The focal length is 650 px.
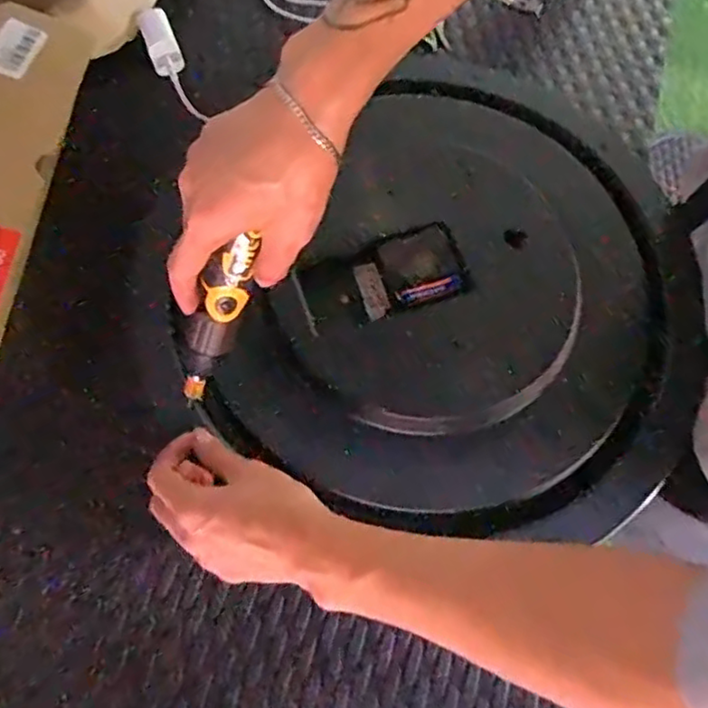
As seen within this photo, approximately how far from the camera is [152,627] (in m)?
0.463

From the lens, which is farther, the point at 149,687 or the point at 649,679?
the point at 149,687

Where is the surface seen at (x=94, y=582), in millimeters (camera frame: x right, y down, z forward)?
(-189, 165, 476)

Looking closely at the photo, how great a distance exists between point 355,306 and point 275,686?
0.273 metres

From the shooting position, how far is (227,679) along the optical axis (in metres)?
0.454

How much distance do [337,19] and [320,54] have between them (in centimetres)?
1.9

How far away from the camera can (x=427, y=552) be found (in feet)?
1.176

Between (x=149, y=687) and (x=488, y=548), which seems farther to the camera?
(x=149, y=687)

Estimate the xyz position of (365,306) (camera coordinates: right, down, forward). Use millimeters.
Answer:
(9, -37, 504)

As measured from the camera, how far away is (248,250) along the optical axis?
0.376 m

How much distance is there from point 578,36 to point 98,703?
71.5 cm

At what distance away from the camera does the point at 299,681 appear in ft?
1.495

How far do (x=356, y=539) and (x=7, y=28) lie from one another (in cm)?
44.4

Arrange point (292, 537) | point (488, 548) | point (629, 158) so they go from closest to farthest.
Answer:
point (488, 548)
point (292, 537)
point (629, 158)

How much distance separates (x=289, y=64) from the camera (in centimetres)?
31.1

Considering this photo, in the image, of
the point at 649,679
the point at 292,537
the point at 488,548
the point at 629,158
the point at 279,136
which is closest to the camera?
the point at 649,679

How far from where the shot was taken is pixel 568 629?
29.6cm

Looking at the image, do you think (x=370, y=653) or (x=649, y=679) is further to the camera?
(x=370, y=653)

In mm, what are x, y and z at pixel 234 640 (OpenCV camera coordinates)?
(-84, 198, 463)

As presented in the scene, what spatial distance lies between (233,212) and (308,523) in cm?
18.9

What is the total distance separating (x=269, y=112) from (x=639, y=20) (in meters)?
0.522

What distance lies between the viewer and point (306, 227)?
1.129 ft

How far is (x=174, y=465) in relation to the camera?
0.438 meters
